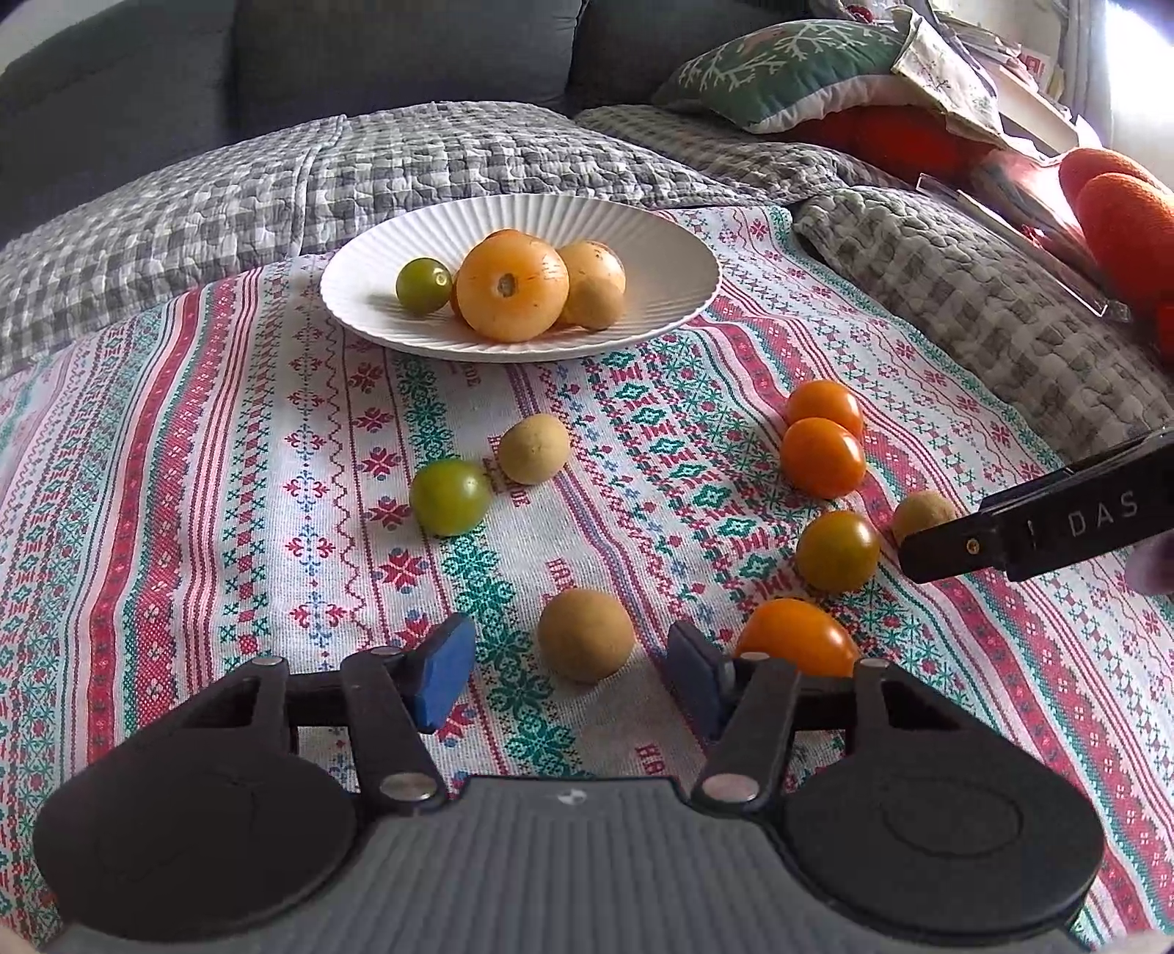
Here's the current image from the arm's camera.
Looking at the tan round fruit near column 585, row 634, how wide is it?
2.8 cm
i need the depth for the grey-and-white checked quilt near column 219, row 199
31.8 cm
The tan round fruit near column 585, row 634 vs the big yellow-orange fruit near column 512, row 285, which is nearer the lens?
the tan round fruit
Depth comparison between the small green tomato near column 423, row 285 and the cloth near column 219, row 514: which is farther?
the small green tomato
